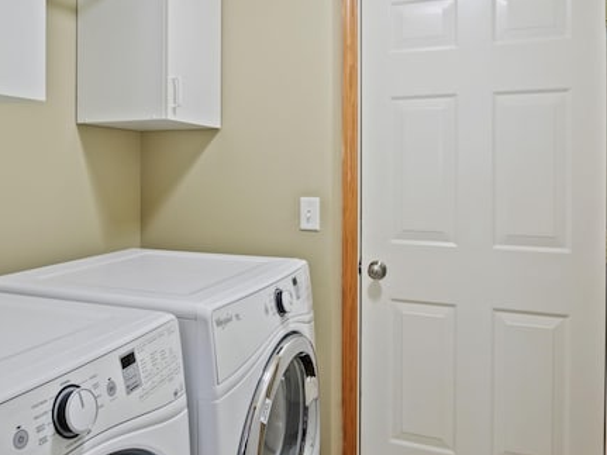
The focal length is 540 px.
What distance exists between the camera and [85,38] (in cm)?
186

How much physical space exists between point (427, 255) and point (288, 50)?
94 centimetres

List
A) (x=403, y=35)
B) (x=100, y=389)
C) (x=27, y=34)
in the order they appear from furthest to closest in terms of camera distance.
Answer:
1. (x=403, y=35)
2. (x=27, y=34)
3. (x=100, y=389)

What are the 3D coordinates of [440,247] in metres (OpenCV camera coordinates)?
(0.51, 0.08, 2.07)

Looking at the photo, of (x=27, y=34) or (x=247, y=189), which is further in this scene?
(x=247, y=189)

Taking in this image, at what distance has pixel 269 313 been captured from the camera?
144 centimetres

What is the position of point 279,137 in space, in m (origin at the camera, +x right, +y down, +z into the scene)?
(-0.09, -0.34, 2.08)

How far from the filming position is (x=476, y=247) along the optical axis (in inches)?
79.8

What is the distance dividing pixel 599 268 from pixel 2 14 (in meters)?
1.92

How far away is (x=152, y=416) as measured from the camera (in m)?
0.94

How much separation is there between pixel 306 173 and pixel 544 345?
1.05 metres

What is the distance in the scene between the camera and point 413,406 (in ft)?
6.92

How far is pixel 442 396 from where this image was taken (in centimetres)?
208

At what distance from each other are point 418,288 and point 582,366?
60 centimetres

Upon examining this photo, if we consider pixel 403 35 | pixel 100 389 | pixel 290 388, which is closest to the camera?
pixel 100 389

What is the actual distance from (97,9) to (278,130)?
2.48 ft

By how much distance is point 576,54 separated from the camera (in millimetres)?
1905

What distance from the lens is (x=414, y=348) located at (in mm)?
2106

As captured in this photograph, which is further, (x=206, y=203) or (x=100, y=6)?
(x=206, y=203)

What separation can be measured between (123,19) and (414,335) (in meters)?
1.55

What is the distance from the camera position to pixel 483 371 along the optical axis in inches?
79.9

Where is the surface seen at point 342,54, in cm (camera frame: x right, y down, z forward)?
(15, -66, 211)

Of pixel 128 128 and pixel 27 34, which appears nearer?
pixel 27 34
